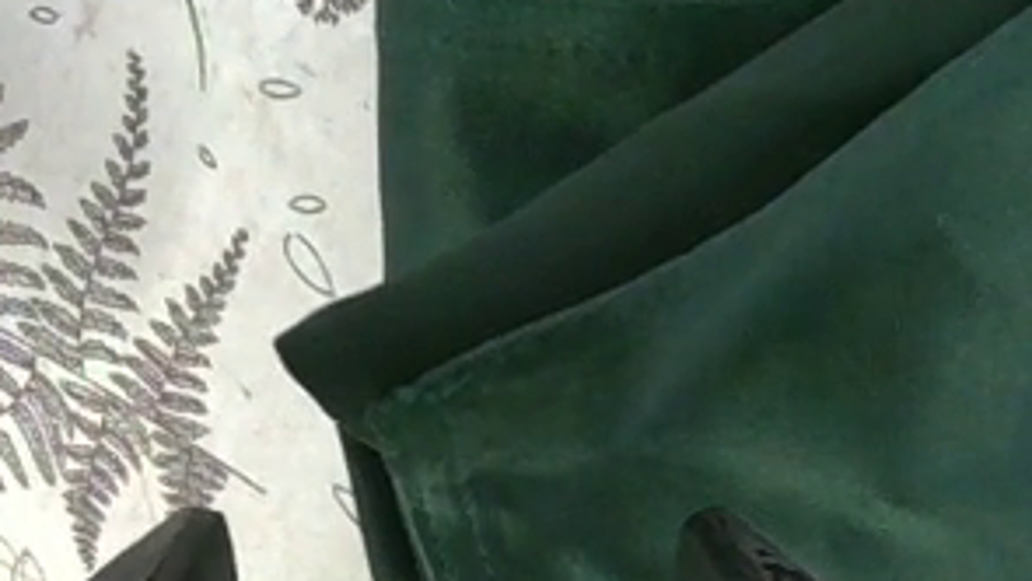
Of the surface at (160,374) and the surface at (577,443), the surface at (160,374) is lower.
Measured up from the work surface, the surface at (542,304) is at 3.5cm.
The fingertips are 5.1cm off the work surface.
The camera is 18.0cm above the work surface.
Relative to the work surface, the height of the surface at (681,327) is 3.0cm.
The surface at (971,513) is 1.8cm above the work surface.
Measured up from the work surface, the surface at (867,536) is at 2.0cm.
